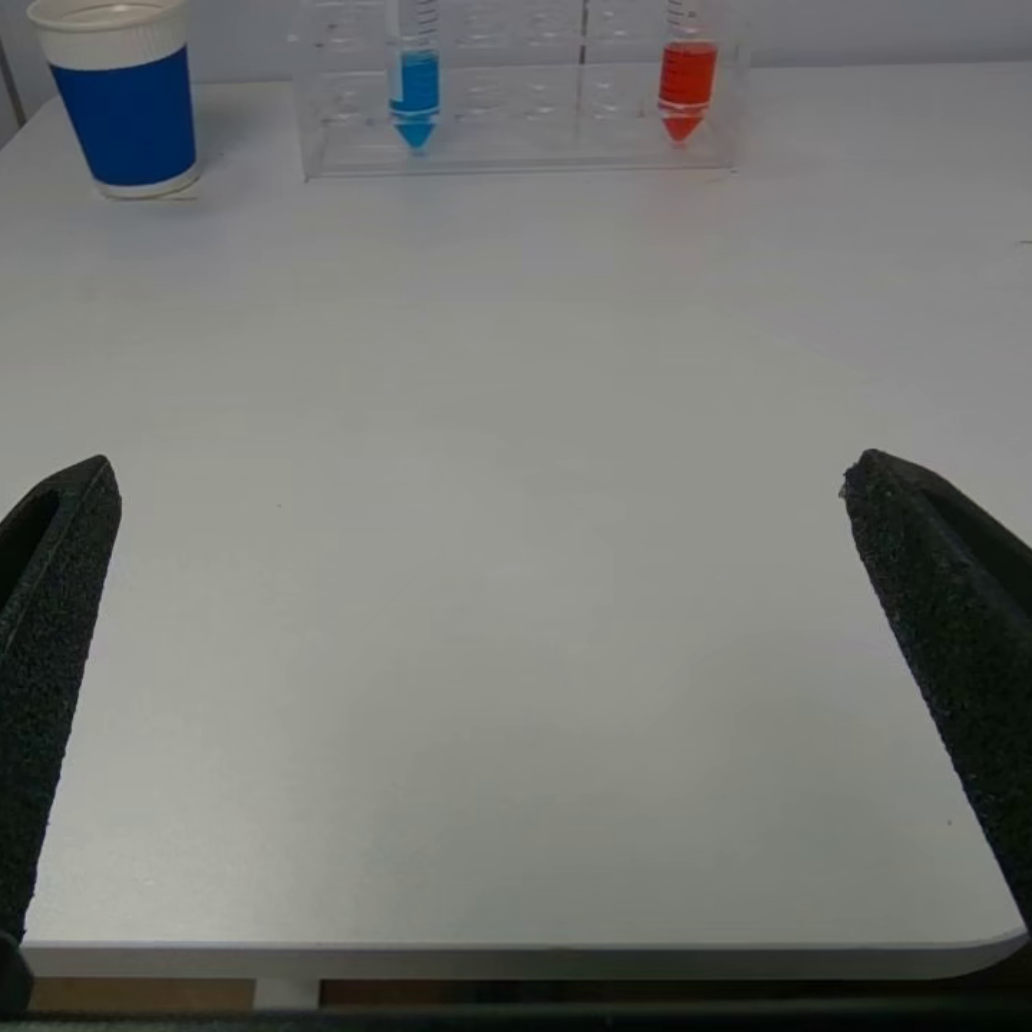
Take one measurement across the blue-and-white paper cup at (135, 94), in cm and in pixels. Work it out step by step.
Physical size ≈ 6.3 cm
Edges: (65, 101), (189, 90)
Size in the image = √((189 - 65)² + (101 - 90)²) = 124 px
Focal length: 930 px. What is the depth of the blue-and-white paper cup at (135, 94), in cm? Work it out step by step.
Depth = focal length · physical size / size in the image = 930 · 6.3 / 124 = 47.2 cm
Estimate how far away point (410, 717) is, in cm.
25.0
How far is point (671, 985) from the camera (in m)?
0.211
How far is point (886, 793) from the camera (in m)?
0.228
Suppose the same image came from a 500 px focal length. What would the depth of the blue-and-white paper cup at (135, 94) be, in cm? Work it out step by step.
Depth = focal length · physical size / size in the image = 500 · 6.3 / 124 = 25.4 cm
